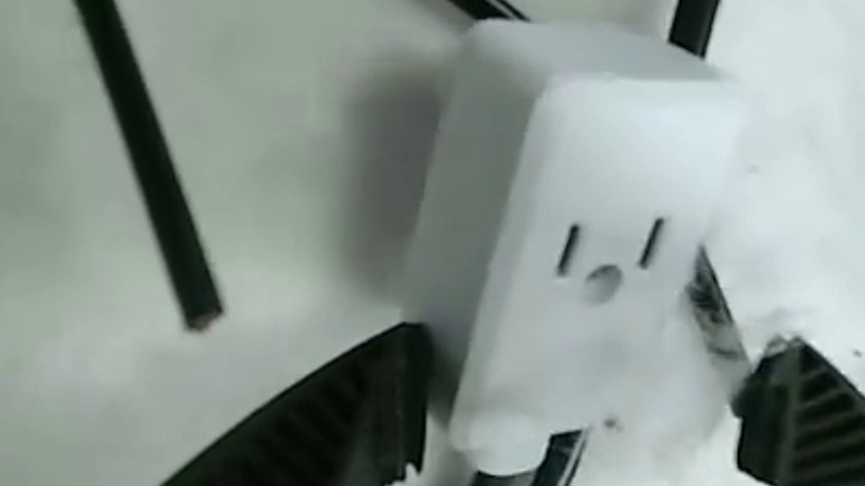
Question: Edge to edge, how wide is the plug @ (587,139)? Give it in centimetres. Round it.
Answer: Roughly 3 cm.

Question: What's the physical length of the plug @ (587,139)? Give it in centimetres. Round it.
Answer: Roughly 6 cm.

